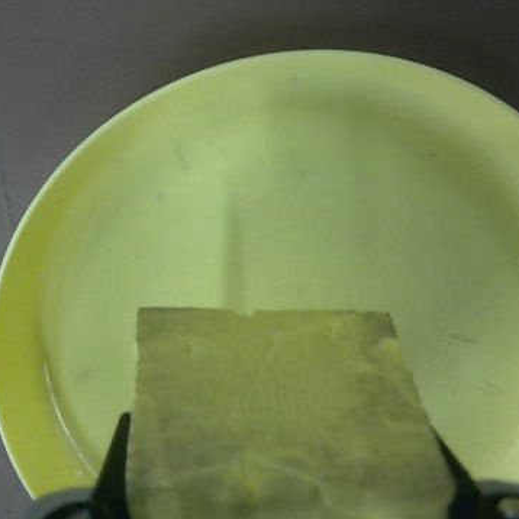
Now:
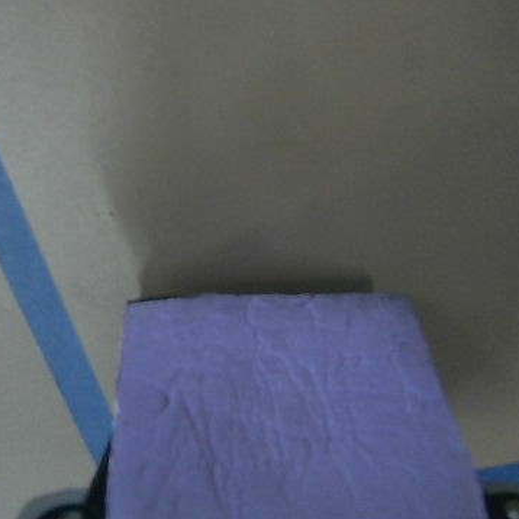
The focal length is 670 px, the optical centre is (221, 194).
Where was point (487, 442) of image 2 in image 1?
out of view
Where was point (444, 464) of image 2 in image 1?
moved
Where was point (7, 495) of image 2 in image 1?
out of view
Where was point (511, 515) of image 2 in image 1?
on the gripper
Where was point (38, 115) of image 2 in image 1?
out of view
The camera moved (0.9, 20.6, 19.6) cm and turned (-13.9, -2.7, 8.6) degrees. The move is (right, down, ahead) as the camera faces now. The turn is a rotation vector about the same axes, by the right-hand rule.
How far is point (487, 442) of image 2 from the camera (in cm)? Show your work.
Match in image 1: out of view, so can't triangulate
Depth by eye ≈ 18.2 cm
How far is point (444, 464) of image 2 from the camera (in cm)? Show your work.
Match in image 1: it moved, so can't triangulate
Depth by eye ≈ 11.1 cm
